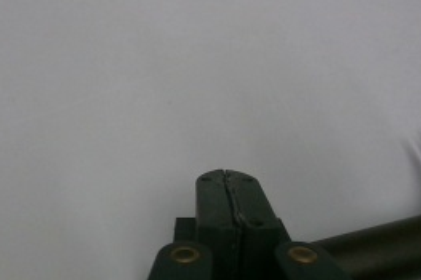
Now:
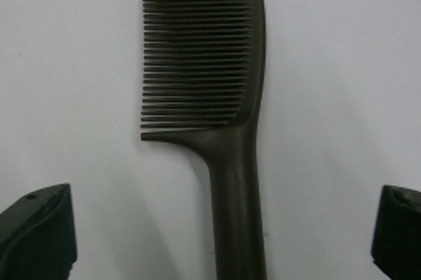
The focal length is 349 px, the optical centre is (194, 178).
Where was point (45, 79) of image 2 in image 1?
[191, 124]
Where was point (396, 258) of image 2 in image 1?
on the gripper
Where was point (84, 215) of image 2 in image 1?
hidden
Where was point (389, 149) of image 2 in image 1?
out of view
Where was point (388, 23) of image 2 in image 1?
out of view
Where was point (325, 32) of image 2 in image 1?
out of view
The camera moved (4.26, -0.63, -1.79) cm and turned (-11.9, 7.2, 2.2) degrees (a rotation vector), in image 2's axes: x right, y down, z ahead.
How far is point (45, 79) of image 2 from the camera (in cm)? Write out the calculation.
In image 1: (191, 124)
Lens distortion: small
Without the rotation = (191, 124) rotated by (11.9, -7.2, -2.2) degrees = (142, 46)
Shift in x = 142 − 45 = 97 px
Pixels from centre = 142 − 194 = -52 px
Depth = (focal length × move right − pixels from centre × move ahead) ÷ shift = (349 × 4.26 − (-52) × (-1.79)) ÷ 97 = (1486.74 − 93.08) ÷ 97 = 1393.66 ÷ 97 = 14.4 cm
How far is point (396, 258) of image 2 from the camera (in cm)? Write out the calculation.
In image 1: it moves with the camera, so can't triangulate
Estimated depth ≈ 8.7 cm
